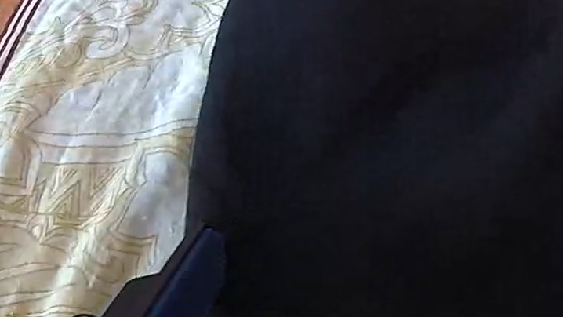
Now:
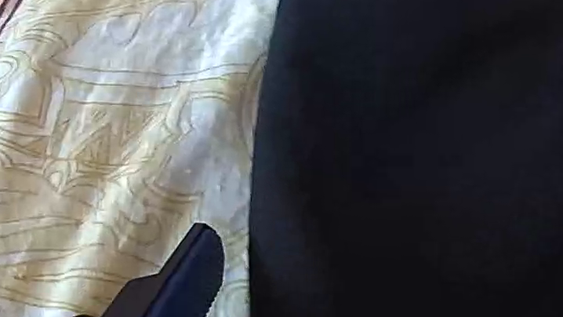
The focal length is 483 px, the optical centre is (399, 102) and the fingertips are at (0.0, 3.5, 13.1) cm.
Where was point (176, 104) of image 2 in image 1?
[134, 160]
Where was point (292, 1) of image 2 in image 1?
[223, 59]
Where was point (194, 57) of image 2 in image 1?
[148, 116]
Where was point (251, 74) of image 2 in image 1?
[195, 128]
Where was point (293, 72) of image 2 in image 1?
[222, 124]
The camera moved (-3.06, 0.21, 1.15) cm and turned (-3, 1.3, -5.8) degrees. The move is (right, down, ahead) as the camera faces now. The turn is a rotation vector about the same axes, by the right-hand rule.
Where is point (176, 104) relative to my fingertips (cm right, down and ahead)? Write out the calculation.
Match in image 1: (134, 160)
Lens distortion: too large to triangulate
Depth ≈ 14.5 cm
Right of the camera ≈ -7.2 cm
Down from the camera ≈ 0.1 cm
From the fingertips = (right, down, depth) - fingertips = (-7.2, 0.1, 14.5) - (0.0, 3.5, 13.1) = (-7.2, -3.4, 1.4) cm
If I closed now, would that point be between the fingertips? no
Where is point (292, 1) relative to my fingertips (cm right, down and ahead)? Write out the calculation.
Match in image 1: (223, 59)
Lens distortion: too large to triangulate
Depth ≈ 15.1 cm
Right of the camera = (x - centre x) · depth / focal length = (292 - 399) · 15.1 / 483 = -3.3 cm
Down from the camera = (y - centre y) · depth / focal length = (1 - 102) · 15.1 / 483 = -3.2 cm
From the fingertips = (right, down, depth) - fingertips = (-3.3, -3.2, 15.1) - (0.0, 3.5, 13.1) = (-3.3, -6.7, 2.0) cm
If I closed now, would that point be between the fingertips? no
